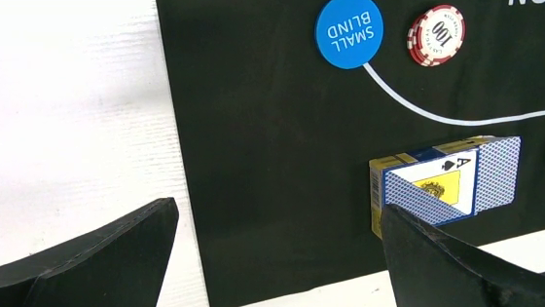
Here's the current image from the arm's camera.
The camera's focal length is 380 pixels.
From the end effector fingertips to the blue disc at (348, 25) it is 0.167 m.
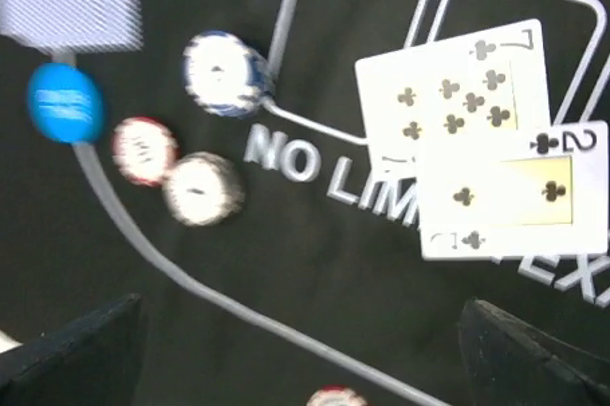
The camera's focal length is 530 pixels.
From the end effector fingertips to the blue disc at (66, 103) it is 0.271 m.
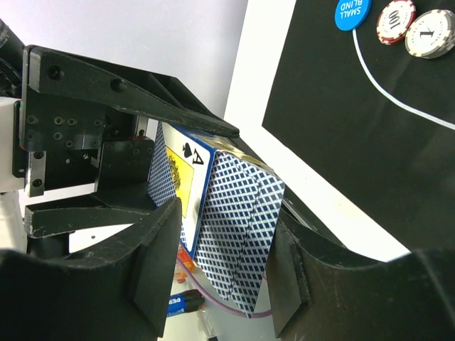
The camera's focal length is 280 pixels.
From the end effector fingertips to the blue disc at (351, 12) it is 0.330 m.
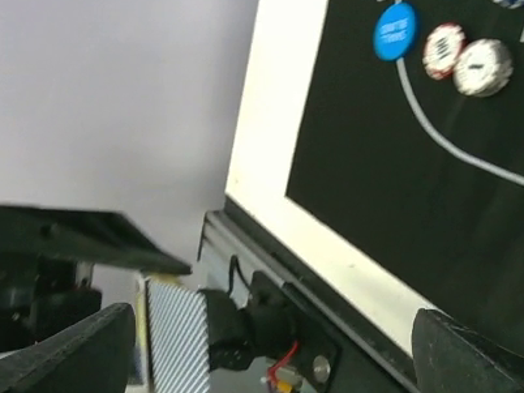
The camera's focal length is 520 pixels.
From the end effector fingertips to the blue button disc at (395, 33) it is 0.408 m.
